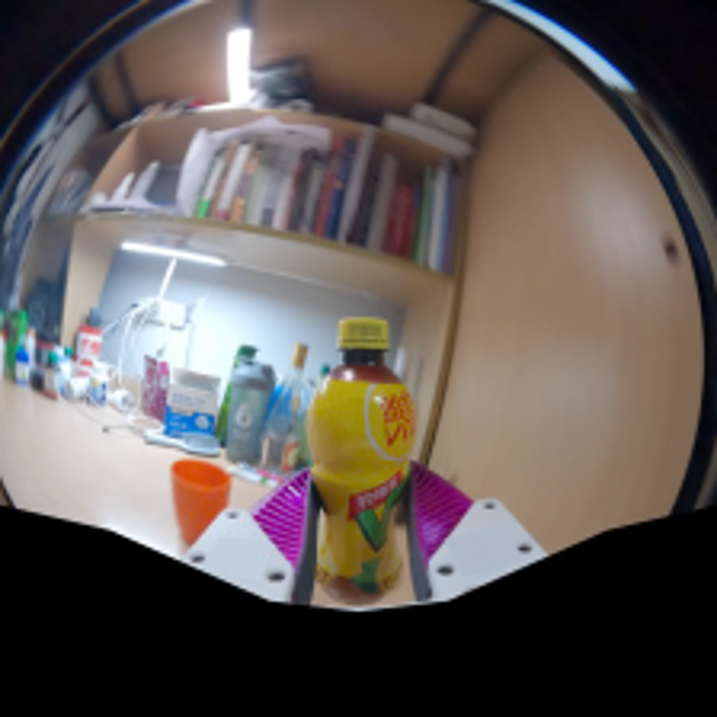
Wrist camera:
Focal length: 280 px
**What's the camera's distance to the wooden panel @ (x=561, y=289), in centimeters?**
Approximately 26.9 cm.

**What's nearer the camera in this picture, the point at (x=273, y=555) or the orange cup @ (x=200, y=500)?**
The point at (x=273, y=555).

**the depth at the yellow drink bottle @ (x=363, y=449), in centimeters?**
Approximately 10.1 cm.

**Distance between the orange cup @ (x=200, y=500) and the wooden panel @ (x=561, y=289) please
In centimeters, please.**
Approximately 47.8 cm.

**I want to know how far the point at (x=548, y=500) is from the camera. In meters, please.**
Approximately 0.218 m.

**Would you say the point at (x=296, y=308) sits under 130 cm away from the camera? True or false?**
True.

